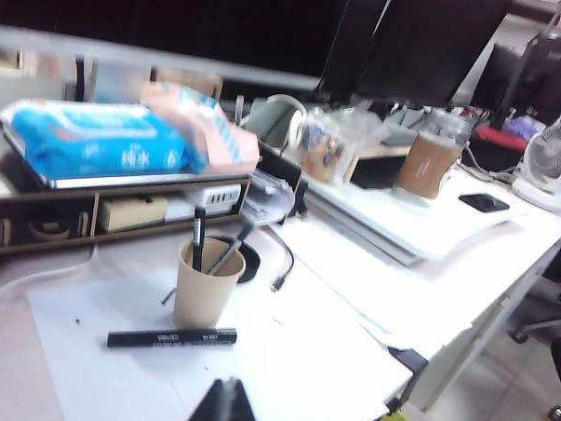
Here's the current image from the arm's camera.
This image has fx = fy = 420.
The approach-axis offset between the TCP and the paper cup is 28.8 cm.
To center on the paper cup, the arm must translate left.
